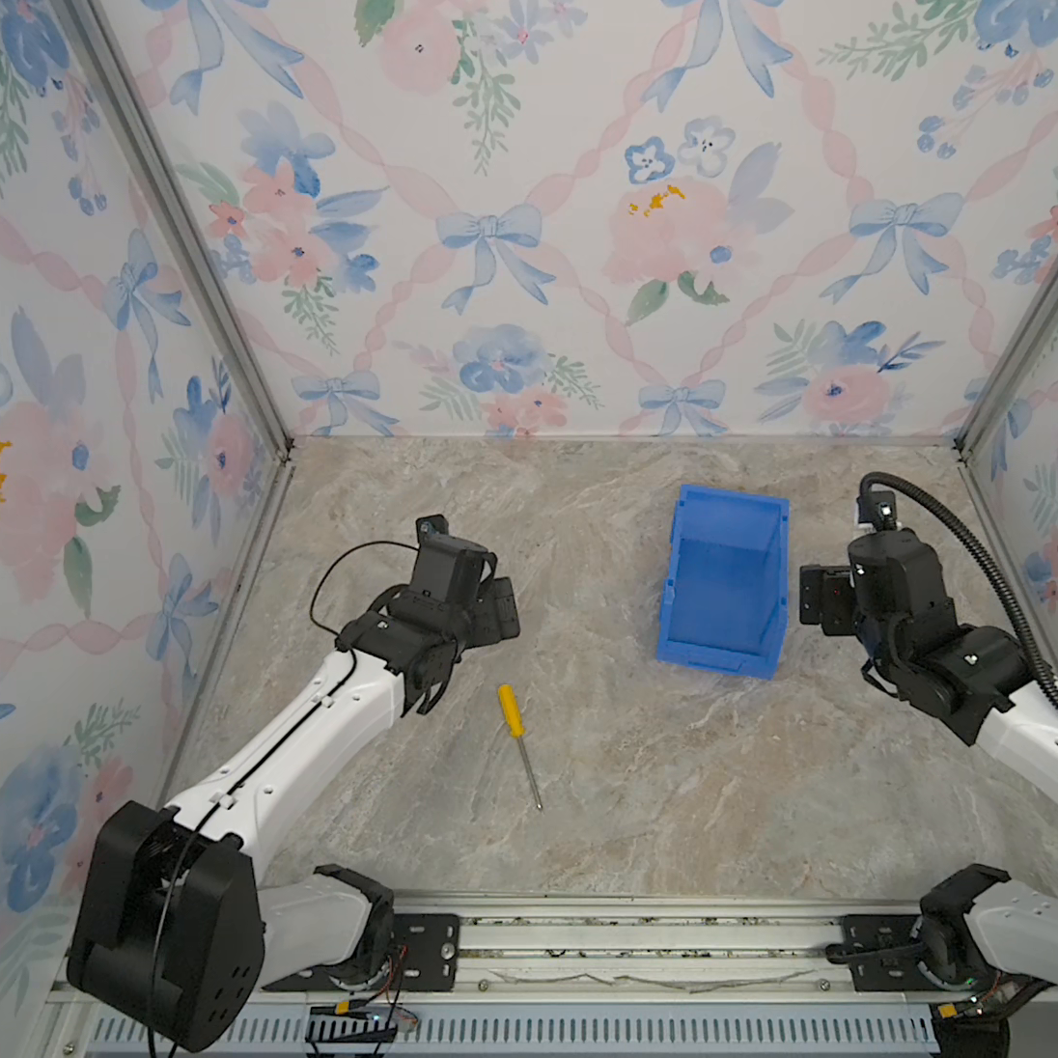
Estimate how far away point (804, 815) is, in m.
0.850
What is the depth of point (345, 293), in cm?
104.7
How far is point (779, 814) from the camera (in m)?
0.850
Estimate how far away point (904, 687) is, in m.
0.584
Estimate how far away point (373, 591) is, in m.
1.040
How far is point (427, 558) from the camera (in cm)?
65.0
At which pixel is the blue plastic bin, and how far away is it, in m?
(729, 565), 1.064 m
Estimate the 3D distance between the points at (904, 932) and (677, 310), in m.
0.830
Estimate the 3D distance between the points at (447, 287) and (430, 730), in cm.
61.3
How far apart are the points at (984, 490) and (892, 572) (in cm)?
76.8
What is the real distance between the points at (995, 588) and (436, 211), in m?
0.800
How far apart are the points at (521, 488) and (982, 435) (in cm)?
77.8
